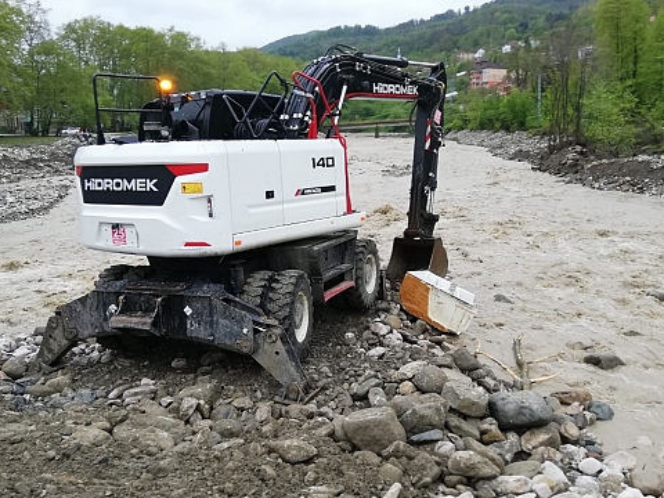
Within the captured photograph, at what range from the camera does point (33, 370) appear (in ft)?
20.7

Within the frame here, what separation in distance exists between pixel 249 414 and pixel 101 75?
303 cm

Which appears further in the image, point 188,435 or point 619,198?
point 619,198

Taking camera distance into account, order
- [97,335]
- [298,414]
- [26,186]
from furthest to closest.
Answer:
[26,186] → [97,335] → [298,414]

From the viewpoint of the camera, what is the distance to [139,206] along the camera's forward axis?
5.54 metres

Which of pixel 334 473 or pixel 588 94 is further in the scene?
pixel 588 94

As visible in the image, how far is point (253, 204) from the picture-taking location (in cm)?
566

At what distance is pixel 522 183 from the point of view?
22398 millimetres

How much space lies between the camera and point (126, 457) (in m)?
4.33

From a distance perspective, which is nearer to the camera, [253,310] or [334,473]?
[334,473]

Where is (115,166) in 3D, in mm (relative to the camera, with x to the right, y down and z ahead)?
(-1705, -649, 5616)

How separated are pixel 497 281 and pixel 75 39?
5739 cm

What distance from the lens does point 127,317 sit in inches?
223

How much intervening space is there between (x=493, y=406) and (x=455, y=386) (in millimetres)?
300

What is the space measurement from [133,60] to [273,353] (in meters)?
59.2

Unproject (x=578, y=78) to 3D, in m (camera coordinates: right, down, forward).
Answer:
(10.11, -6.99, 29.10)

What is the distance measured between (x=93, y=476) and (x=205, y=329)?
1.63m

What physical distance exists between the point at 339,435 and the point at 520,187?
17957 mm

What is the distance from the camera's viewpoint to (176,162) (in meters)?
5.29

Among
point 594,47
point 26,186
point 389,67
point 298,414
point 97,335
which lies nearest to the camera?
point 298,414

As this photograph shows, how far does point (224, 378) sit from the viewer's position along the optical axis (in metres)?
5.72

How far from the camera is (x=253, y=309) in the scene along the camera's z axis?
5479mm

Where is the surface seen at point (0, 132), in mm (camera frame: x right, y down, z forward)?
(-26797, -9456, 57700)
